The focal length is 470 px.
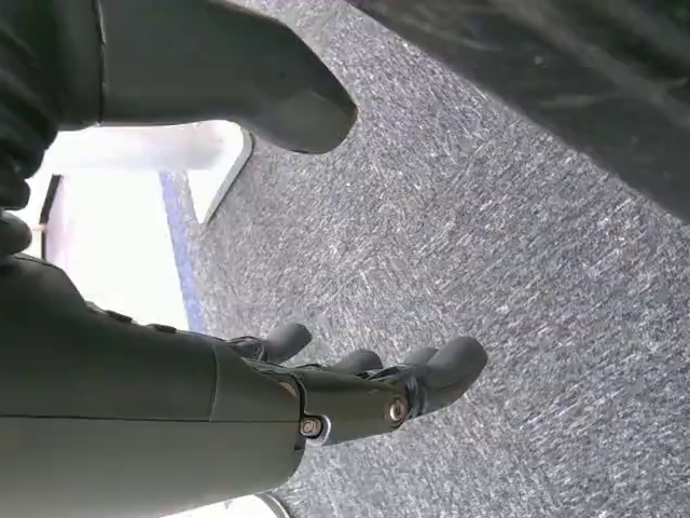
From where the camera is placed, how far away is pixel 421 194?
0.775 m

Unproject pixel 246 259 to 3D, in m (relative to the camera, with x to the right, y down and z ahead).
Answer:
(-0.255, 0.002, 1.222)

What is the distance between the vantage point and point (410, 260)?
0.784 metres

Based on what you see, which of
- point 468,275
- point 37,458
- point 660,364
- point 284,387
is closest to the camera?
point 37,458

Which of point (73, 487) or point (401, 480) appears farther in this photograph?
point (401, 480)

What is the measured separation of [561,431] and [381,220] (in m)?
0.445

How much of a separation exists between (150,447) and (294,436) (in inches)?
3.22

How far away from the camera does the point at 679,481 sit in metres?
0.477

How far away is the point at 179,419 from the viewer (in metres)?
0.233

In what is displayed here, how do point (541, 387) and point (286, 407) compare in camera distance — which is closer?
point (286, 407)

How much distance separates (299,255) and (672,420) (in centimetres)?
73.0

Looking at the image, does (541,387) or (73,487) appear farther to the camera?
(541,387)

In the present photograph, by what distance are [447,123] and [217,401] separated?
62.3cm

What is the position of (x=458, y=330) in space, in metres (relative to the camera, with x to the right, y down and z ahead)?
(0.172, 0.108, 0.701)

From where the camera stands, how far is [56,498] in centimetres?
20.6

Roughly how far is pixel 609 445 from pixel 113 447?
1.768ft

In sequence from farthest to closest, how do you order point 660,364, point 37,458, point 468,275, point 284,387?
1. point 468,275
2. point 660,364
3. point 284,387
4. point 37,458

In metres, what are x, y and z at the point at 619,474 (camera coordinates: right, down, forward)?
(0.315, 0.247, 0.520)

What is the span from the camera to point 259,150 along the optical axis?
4.035ft

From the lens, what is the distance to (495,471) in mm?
639

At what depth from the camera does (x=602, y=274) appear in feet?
1.810

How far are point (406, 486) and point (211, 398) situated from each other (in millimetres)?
618

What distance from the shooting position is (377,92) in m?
0.880
